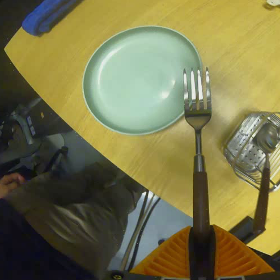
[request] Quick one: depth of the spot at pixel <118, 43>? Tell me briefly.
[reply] Maybe 290 millimeters.
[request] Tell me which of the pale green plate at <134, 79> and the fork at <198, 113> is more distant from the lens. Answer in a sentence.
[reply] I think the pale green plate.
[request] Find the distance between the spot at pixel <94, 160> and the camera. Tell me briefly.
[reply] Close to 1206 millimeters.
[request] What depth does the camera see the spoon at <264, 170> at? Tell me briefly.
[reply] Close to 193 millimeters.
